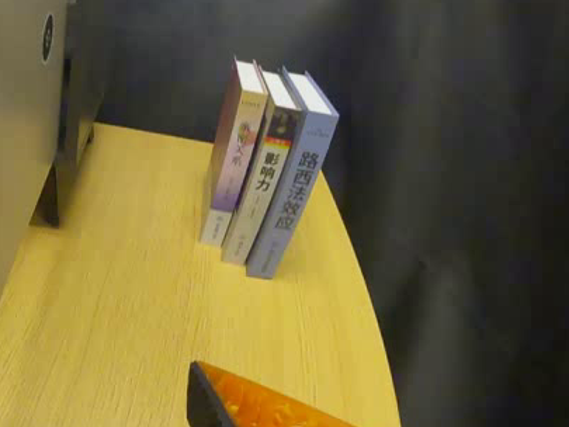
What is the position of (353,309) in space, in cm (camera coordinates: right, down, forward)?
(9.4, 13.2, 55.0)

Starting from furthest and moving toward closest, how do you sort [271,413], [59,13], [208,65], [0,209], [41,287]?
[208,65], [41,287], [59,13], [0,209], [271,413]

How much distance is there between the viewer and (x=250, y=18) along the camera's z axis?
92.5cm

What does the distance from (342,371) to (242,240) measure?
8.25 inches

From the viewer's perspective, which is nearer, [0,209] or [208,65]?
[0,209]

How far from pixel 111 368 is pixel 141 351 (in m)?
0.036

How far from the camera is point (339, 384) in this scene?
0.449 m

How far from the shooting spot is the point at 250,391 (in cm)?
13.0

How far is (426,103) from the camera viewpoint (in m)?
0.928

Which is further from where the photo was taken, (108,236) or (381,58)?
(381,58)

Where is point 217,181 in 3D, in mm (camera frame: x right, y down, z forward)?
(-80, -42, 526)

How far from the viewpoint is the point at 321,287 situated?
568 millimetres

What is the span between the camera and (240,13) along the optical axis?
913mm

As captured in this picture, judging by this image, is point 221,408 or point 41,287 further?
point 41,287

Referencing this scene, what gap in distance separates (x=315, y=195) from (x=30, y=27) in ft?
1.864

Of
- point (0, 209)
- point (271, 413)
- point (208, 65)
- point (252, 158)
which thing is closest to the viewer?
point (271, 413)

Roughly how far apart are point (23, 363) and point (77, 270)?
0.481 ft

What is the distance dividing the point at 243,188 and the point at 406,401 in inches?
26.70

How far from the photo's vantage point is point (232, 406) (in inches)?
4.80

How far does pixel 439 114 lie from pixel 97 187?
0.714 m

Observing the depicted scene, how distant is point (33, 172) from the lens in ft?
1.068

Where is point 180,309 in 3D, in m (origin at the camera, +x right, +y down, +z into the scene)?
(-0.105, 0.117, 0.462)

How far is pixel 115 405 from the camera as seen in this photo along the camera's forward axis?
0.343 meters
